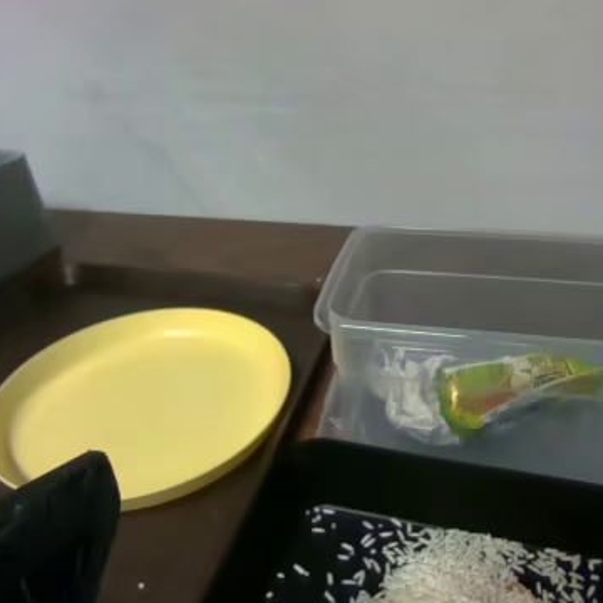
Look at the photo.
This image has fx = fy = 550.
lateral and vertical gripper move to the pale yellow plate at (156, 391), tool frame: Left: 14.8 centimetres / down: 13.8 centimetres.
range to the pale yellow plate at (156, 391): 36.7 centimetres.
